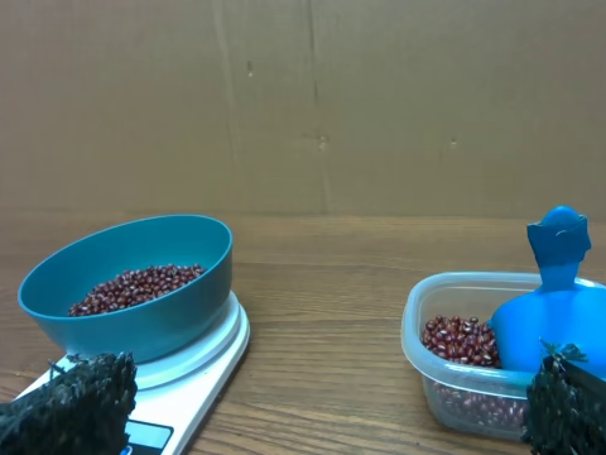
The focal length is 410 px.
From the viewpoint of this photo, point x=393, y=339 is 374mm away.
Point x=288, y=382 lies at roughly 344mm from the camera.
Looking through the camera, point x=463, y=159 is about 560mm away.
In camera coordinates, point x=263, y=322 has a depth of 422mm.
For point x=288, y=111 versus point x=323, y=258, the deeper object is point x=288, y=111.
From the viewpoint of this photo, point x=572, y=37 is 463mm away.
